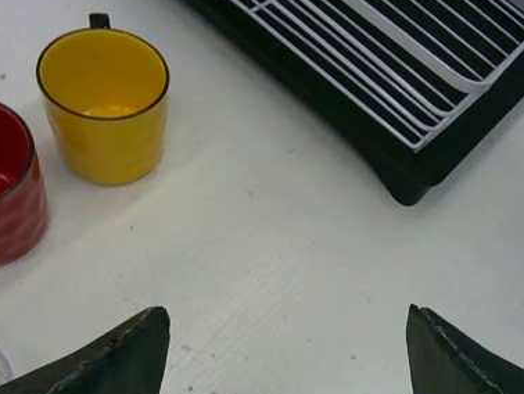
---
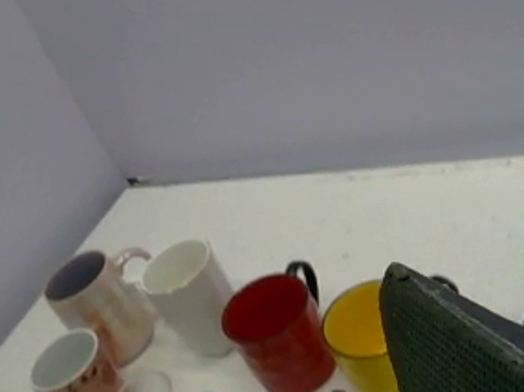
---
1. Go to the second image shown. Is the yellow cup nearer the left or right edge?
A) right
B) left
A
